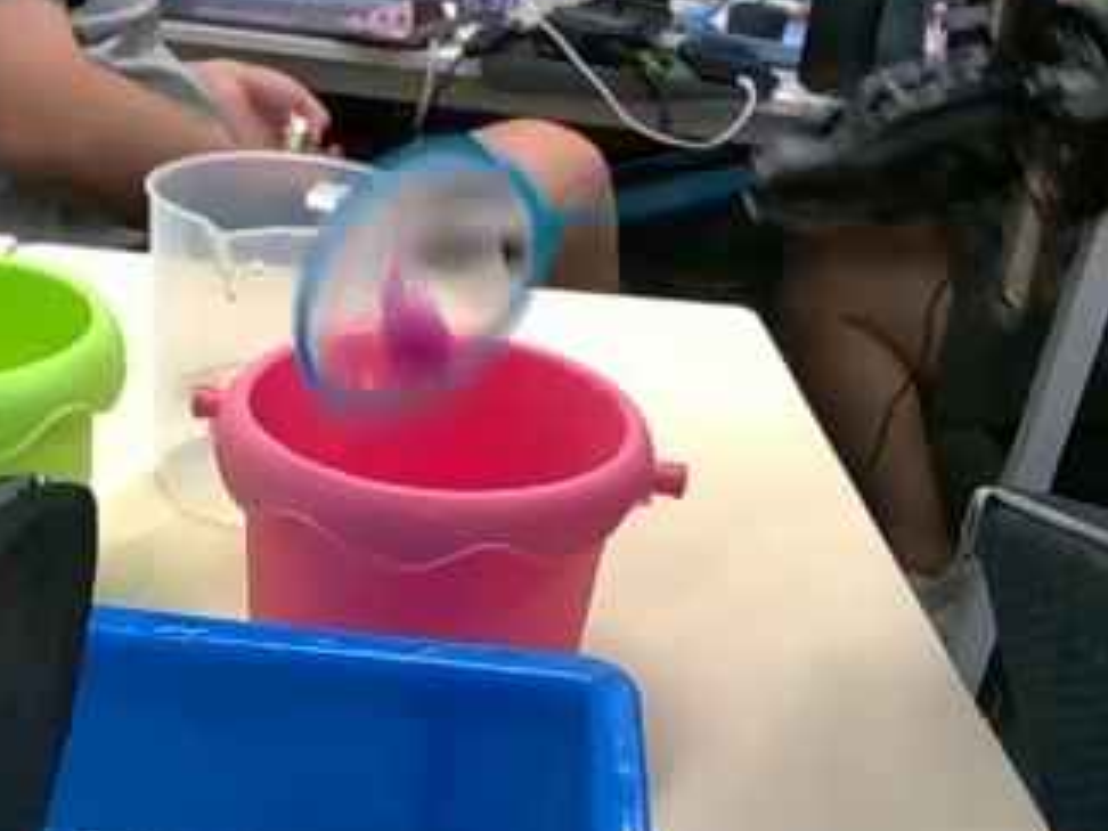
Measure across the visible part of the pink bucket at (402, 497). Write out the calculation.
Real span ≈ 10.7 cm
Edge pixels: (234, 497), (651, 497)
Span in pixels = 651 - 234 = 417 px
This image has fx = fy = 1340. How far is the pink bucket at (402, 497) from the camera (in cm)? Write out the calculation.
Depth = focal length * real span / span in pixels = 1340 * 10.7 / 417 = 34.4 cm
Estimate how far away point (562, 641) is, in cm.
35.5
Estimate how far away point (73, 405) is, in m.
0.358
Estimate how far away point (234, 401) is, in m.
0.352
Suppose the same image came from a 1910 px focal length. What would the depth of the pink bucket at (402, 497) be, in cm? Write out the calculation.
Depth = focal length * real span / span in pixels = 1910 * 10.7 / 417 = 49.0 cm
